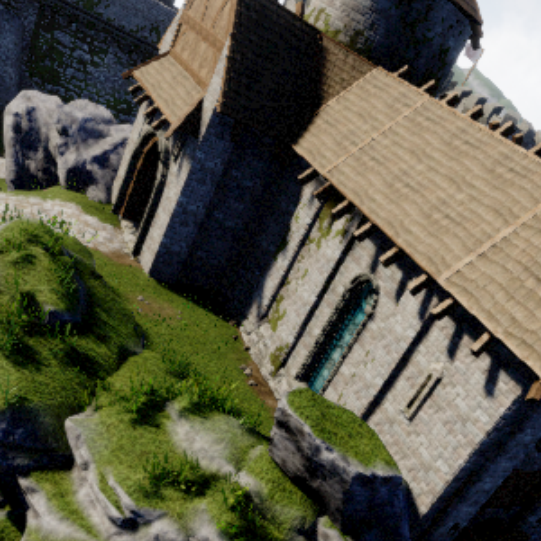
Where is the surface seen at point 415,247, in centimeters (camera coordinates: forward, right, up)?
(1376, 349, 46)

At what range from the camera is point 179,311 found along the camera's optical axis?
19.0 m

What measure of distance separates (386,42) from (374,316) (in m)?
9.94

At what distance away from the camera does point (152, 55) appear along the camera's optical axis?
150ft

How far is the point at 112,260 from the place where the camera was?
20.4 meters

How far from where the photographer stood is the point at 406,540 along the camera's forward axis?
1139 centimetres

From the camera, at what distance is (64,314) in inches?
555

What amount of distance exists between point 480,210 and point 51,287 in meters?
10.2

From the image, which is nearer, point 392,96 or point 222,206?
point 392,96

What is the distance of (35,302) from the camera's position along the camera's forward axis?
14173 mm

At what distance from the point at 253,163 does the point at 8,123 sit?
452 inches

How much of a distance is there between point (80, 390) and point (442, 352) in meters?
7.99

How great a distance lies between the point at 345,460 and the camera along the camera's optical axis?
10.1m

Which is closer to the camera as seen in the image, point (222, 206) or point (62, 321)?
point (62, 321)

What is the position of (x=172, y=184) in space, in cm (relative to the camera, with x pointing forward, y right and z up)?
(1997, -303, 253)

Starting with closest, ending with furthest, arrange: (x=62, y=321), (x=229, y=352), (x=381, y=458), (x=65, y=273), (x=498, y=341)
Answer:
(x=381, y=458), (x=498, y=341), (x=62, y=321), (x=65, y=273), (x=229, y=352)

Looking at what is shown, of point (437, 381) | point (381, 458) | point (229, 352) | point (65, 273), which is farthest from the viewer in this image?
point (229, 352)

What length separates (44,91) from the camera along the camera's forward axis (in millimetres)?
44397

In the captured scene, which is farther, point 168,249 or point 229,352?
point 168,249

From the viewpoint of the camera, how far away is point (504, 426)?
11204mm

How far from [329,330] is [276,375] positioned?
2.53 m

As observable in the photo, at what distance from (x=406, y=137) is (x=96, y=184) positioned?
43.8ft

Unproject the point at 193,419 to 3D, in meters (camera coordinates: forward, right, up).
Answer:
(12.22, -1.61, -3.23)
